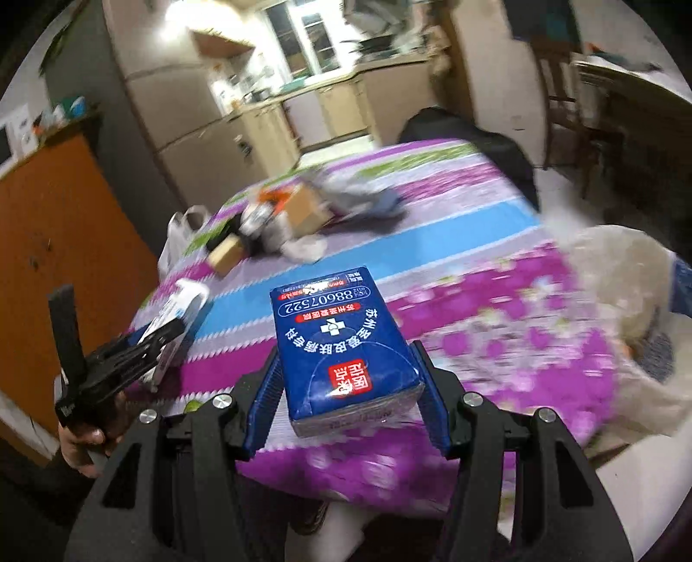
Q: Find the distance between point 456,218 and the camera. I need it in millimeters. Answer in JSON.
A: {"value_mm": 272}
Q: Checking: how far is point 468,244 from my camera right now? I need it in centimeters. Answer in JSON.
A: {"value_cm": 24.0}
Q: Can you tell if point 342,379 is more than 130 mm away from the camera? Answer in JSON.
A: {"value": false}
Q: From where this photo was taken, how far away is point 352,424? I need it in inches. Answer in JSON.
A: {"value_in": 3.7}
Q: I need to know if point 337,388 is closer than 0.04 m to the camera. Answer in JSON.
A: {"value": false}
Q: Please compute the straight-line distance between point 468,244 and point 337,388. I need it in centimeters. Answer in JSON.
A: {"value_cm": 21.0}
